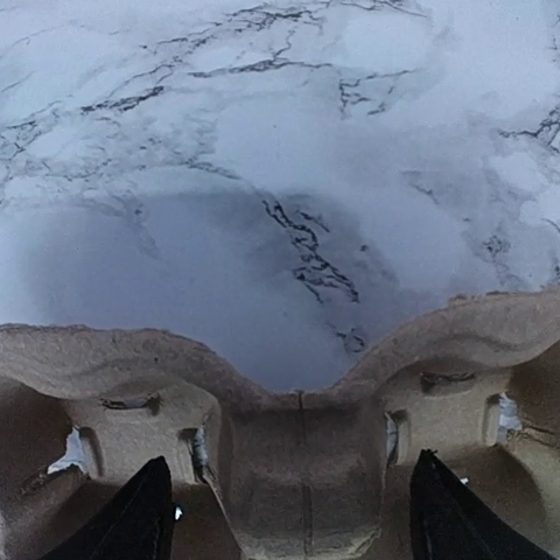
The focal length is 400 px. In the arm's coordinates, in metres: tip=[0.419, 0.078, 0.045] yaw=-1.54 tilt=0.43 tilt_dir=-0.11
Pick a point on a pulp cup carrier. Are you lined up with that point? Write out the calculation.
Pulp cup carrier: at (287, 456)
Spot straight below the gripper: (292, 480)
Gap right in the picture ≈ -0.002 m
Gap up in the picture ≈ 0.018 m
Picture right, in the arm's axes = (cos(yaw), sin(yaw)) = (cos(-1.54), sin(-1.54)) = (0.031, -1.000)
Picture up, in the arm's axes = (-sin(yaw), cos(yaw)) = (1.000, 0.031)
Move = gap right × picture right + gap up × picture up = -0.002 × (0.031, -1.000) + 0.018 × (1.000, 0.031) = (0.018, 0.003) m
New position = tip + move = (0.419, 0.078) + (0.018, 0.003) = (0.437, 0.081) m
Length of the move = √(0.018² + 0.003²) = 0.018 m
Lined up (within 0.02 m)? 0.018 < 0.02, so yes
